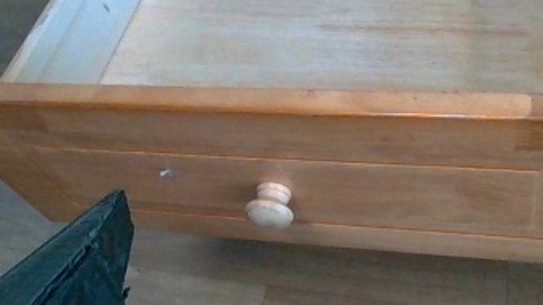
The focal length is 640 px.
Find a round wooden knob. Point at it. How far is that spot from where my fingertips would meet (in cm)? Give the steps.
Where the fingertips would meet: pixel (378, 206), depth ~ 10.0 cm
Round wooden knob: pixel (269, 211), depth ~ 32.6 cm
Ahead = object depth - fingertip depth = 32.6 - 10.0 = 22.6 cm
Right of the fingertips ~ -3.8 cm
Down from the fingertips ~ 5.3 cm
Distance = sqrt(ahead**2 + right**2 + down**2) = sqrt(22.6**2 + (-3.8)**2 + 5.3**2) = 23.5 cm
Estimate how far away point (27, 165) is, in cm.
37.4
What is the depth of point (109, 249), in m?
0.090
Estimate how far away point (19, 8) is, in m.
1.048
